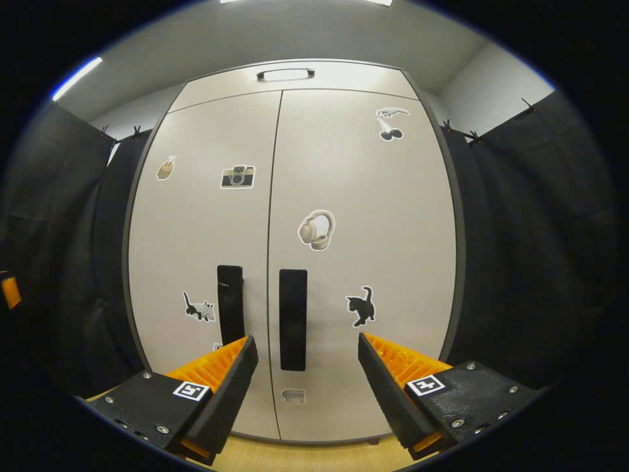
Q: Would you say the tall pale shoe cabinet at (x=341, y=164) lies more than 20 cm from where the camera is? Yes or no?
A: Yes.
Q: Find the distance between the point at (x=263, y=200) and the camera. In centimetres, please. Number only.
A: 26.6
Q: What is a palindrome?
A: A palindrome is a word or phrase that reads the same forwards and backwards, such as "level".
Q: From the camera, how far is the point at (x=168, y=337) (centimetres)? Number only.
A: 24.0
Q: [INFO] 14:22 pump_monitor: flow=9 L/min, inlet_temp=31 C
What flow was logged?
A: 9 L/min
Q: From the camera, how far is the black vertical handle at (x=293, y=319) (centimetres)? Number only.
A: 21.5
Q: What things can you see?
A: There is a pale two-door cabinet with black handles and stickers, dark curtains, a wooden floor, a ceiling light and black-and-orange gripper fingers.
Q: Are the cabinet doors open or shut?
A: Both of the cabinet doors are shut.
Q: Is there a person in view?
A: No, nobody is visible.
